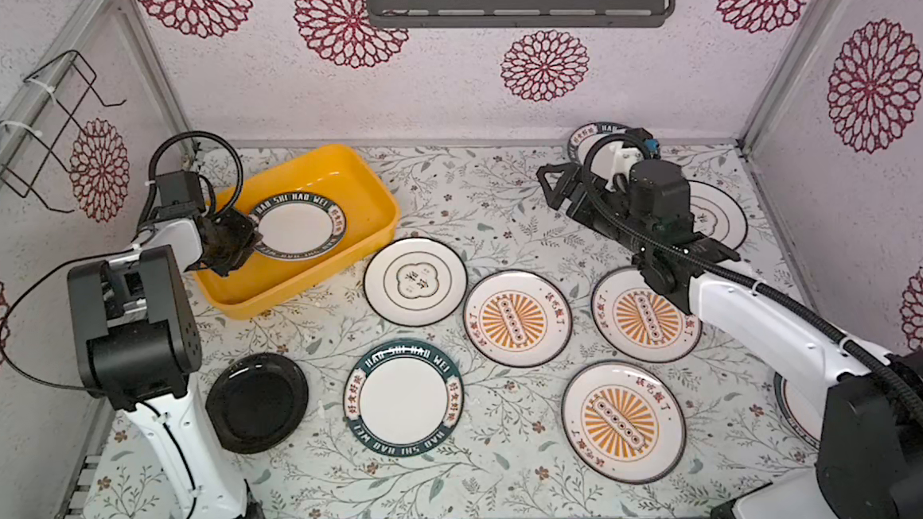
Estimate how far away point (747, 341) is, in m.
0.566
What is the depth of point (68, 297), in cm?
54.4
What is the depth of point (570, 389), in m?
0.895
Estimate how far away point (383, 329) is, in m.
0.972
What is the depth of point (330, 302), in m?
1.004
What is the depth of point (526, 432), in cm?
86.4
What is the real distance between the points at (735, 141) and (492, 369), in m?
0.762
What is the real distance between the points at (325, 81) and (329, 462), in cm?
69.8
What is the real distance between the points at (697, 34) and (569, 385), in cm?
68.5
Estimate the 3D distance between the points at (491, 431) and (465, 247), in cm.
33.2
